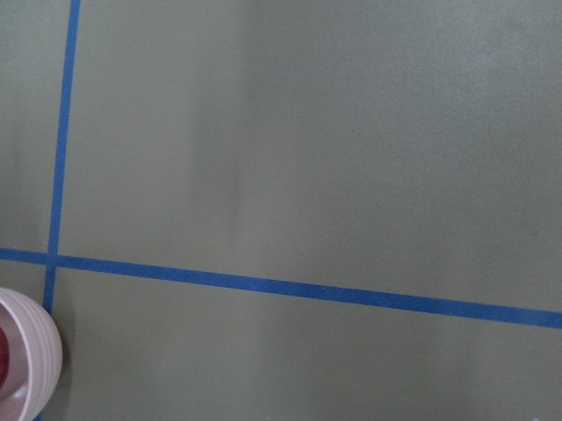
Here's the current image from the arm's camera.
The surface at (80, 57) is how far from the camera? 34.5cm
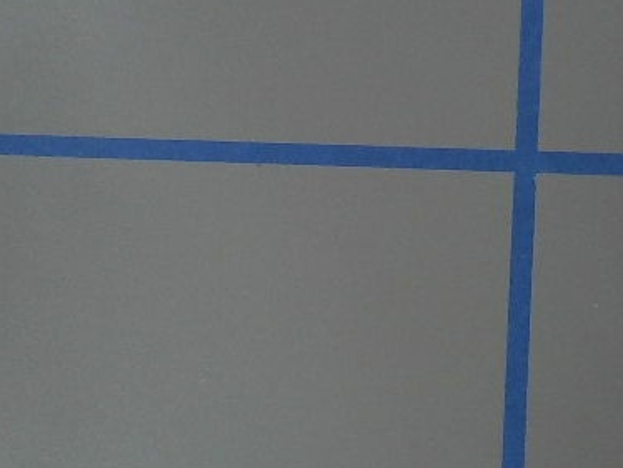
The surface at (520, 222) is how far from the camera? 35.0cm
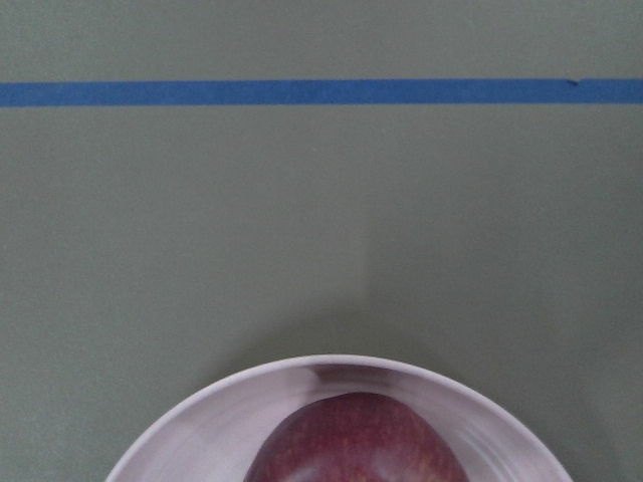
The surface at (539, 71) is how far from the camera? 18.8cm
